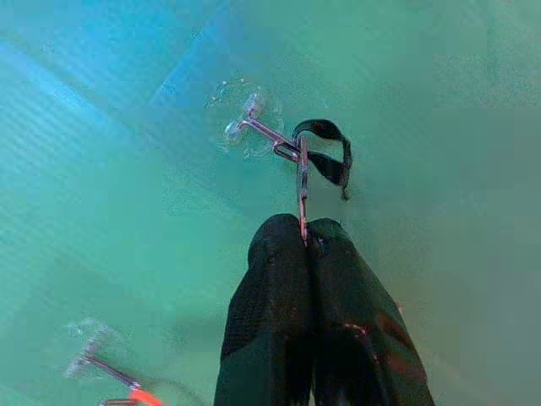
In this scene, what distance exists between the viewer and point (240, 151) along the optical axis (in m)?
0.12

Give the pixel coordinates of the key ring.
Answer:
(303, 182)

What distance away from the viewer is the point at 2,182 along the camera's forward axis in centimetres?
11.3

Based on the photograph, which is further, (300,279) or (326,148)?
(326,148)

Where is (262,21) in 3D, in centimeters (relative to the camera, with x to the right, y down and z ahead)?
(-0.4, -5.8, 11.1)

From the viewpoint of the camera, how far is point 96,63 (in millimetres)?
109

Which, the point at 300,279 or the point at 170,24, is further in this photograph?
the point at 170,24

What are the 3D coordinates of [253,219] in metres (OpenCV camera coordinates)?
(-0.007, 0.006, 0.124)

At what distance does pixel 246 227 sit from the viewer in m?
0.12

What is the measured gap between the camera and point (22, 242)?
0.12 metres

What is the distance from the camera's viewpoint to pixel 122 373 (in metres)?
0.13

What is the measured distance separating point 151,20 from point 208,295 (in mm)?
95

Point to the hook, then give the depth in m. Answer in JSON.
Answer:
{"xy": [268, 132], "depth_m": 0.117}

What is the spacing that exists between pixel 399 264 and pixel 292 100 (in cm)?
7.4

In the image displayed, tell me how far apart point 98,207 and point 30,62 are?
0.05m

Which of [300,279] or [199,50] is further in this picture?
[199,50]

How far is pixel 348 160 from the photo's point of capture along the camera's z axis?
122 mm

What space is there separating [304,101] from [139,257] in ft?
0.26

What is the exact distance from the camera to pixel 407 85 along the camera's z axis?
0.395 feet
